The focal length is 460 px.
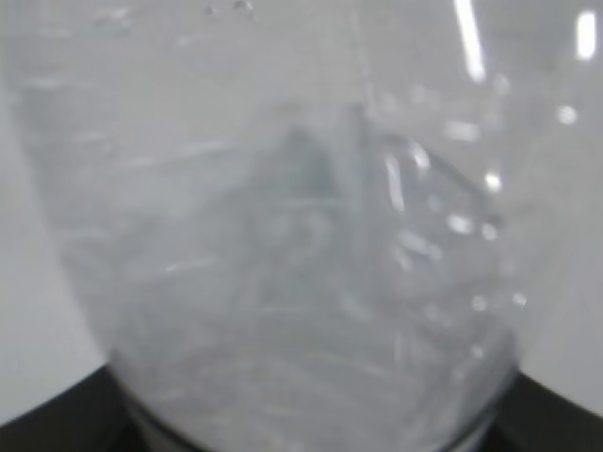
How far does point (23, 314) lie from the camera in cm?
34.6

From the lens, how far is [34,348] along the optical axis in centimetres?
34.1

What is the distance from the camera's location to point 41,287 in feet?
1.164

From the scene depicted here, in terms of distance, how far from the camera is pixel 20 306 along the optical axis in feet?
1.140

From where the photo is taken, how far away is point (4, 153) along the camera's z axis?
37.3 centimetres

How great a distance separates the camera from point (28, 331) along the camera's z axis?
344 millimetres

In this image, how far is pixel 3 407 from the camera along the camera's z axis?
0.326 metres

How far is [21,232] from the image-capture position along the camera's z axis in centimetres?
36.3

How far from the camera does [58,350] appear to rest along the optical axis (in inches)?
13.57
